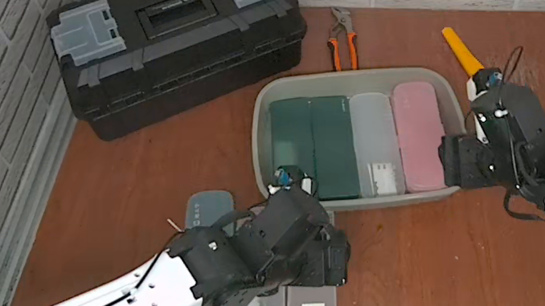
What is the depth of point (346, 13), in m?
1.23
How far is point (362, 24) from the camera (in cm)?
121.7
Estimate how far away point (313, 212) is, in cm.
63.0
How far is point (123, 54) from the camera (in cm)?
92.9
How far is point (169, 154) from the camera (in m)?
1.02
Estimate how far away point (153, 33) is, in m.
0.96
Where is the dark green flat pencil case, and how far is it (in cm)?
(334, 161), 97.9 cm
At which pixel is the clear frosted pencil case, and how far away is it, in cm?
(375, 159), 99.9 cm
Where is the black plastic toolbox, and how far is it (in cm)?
(137, 59), 93.0 cm
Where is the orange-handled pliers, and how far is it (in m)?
(342, 28), 1.199 m
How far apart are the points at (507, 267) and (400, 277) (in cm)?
16.8
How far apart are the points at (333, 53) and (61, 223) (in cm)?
55.8
